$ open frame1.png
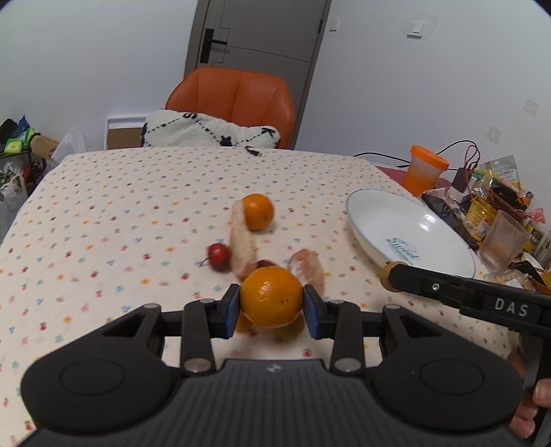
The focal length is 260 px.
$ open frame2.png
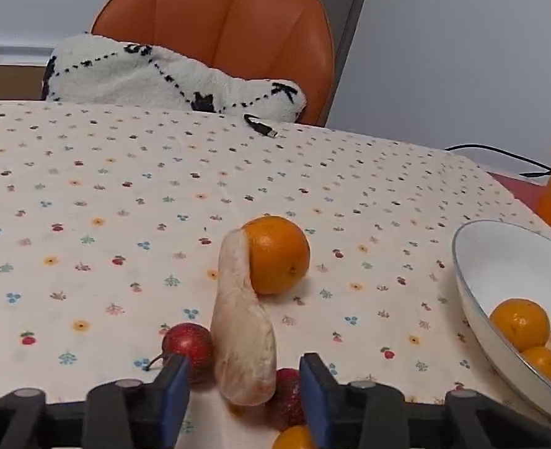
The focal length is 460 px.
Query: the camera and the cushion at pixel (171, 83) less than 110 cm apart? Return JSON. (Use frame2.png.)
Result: {"answer": true}
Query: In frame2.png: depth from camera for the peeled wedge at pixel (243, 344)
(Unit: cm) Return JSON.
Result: {"answer_cm": 16.6}
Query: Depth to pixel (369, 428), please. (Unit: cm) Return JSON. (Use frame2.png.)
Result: {"answer_cm": 8.3}
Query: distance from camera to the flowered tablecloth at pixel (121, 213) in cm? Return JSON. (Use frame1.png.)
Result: {"answer_cm": 27.1}
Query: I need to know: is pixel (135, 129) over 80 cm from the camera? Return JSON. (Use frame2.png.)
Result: {"answer": false}
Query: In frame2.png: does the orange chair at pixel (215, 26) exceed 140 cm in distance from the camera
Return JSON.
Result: {"answer": false}
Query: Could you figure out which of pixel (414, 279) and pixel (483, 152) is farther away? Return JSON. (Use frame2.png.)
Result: {"answer": "pixel (483, 152)"}
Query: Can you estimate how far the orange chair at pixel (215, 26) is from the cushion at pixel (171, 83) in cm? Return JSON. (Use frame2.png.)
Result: {"answer_cm": 19.7}
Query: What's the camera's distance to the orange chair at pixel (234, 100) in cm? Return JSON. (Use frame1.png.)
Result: {"answer_cm": 88.7}
